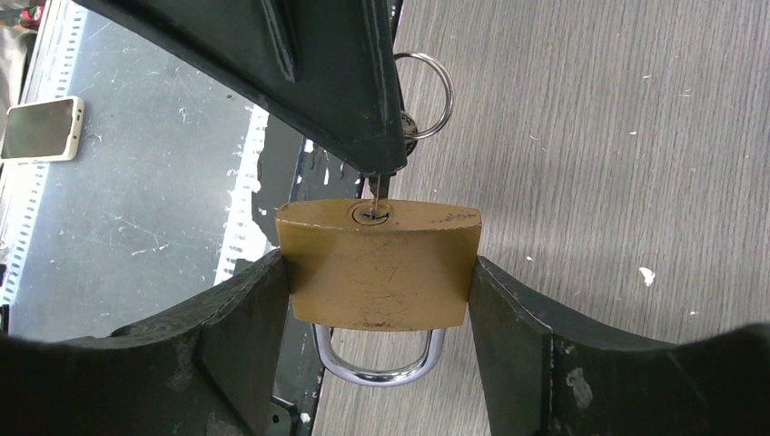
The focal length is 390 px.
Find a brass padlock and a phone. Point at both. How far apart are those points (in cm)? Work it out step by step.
Brass padlock: at (377, 267), depth ~ 13.1 cm
Phone: at (40, 127), depth ~ 50.0 cm
Offset across the image ~ 46.3 cm
Depth offset = 50.0 - 13.1 = 36.9 cm
Straight-line distance = sqrt(offset across the image**2 + depth offset**2) = sqrt(46.3**2 + 36.9**2) = 59.2 cm
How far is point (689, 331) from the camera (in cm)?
20.7
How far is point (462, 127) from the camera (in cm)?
27.6
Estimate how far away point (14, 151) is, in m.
0.52
